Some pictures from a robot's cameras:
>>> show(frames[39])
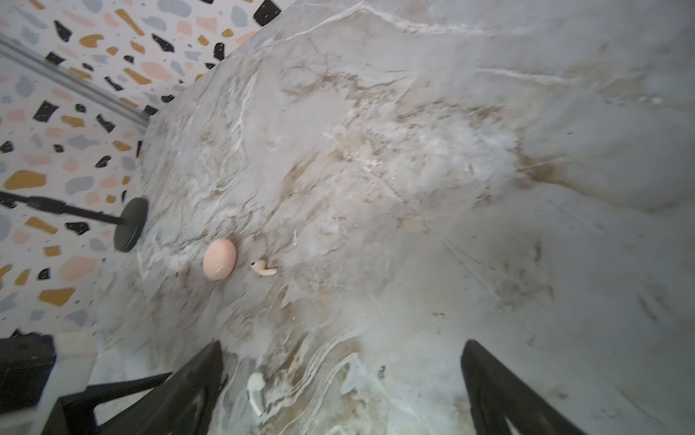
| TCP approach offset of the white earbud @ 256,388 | 2.9 inches |
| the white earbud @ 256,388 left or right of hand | left |
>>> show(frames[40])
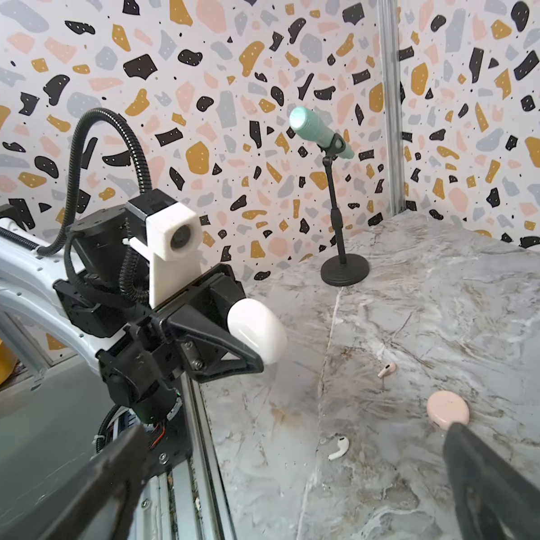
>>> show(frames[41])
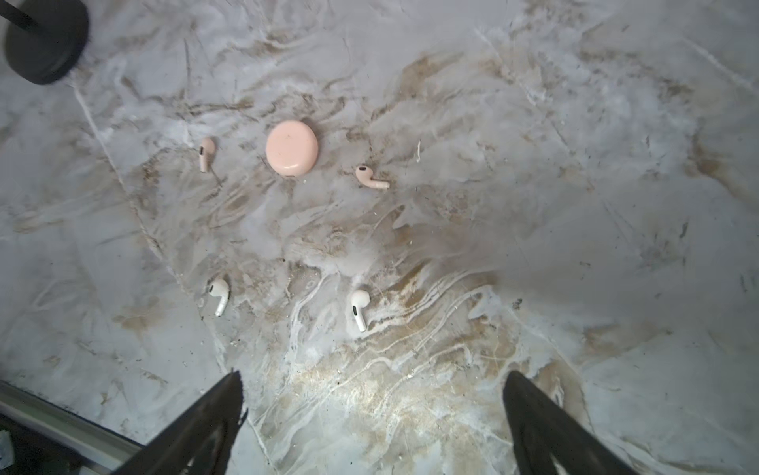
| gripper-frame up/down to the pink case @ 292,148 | 1.8 inches up |
